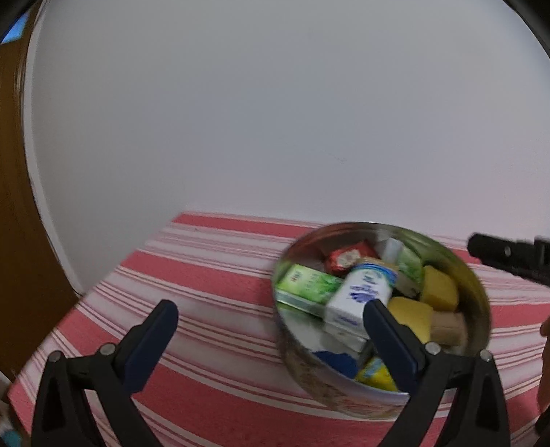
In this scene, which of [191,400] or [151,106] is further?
[151,106]

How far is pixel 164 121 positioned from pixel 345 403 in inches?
21.03

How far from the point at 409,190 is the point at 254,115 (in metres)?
0.33

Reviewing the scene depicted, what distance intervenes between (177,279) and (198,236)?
0.12m

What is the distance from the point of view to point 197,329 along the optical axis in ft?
0.70

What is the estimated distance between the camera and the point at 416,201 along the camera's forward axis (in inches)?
15.14

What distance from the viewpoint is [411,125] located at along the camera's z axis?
32.4 cm

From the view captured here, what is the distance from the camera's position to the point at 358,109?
1.102ft

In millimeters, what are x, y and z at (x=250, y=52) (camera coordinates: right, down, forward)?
(-43, -312, 319)

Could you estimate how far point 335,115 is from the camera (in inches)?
13.75

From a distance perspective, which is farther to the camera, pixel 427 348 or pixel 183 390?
pixel 183 390

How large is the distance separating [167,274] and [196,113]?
0.31 m

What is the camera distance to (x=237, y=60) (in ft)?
1.08

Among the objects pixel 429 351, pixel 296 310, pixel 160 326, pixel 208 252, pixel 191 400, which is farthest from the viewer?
pixel 208 252

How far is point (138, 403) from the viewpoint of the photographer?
4.84 inches

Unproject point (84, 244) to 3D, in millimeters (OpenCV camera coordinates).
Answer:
(-740, 70, 637)

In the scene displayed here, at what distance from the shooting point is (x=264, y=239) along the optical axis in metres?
0.39

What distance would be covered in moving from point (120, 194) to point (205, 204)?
274 mm

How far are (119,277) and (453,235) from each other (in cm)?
66.3

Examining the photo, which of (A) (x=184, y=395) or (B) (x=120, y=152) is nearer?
(A) (x=184, y=395)

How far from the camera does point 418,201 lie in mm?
383

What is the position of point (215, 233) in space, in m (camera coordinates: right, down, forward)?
(-0.111, 0.018, 0.412)

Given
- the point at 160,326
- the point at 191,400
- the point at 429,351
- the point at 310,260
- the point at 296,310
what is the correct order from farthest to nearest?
the point at 310,260 → the point at 296,310 → the point at 191,400 → the point at 160,326 → the point at 429,351
